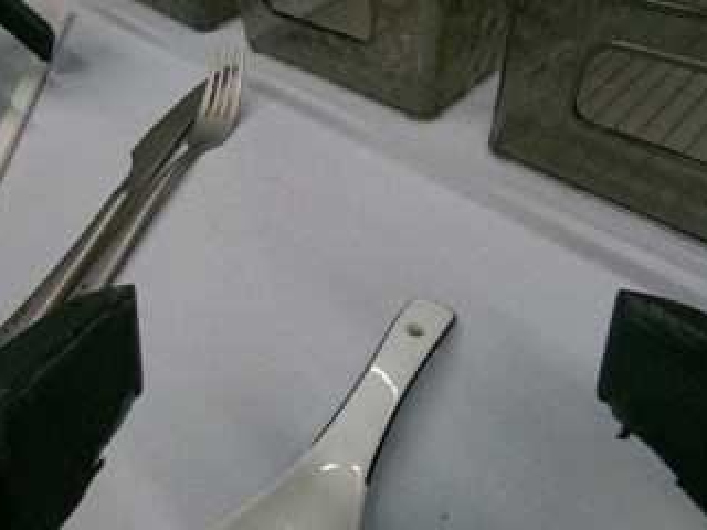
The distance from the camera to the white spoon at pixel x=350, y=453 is 135 mm.
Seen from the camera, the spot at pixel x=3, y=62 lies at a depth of 325 mm.
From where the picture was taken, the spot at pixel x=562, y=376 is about 156 mm away.
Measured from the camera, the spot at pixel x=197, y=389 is 159 mm away.
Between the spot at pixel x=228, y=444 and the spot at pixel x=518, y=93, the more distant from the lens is the spot at pixel x=518, y=93.
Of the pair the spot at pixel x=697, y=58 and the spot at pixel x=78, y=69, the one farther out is the spot at pixel x=78, y=69.
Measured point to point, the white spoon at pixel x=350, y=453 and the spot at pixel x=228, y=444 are 40 mm apart.
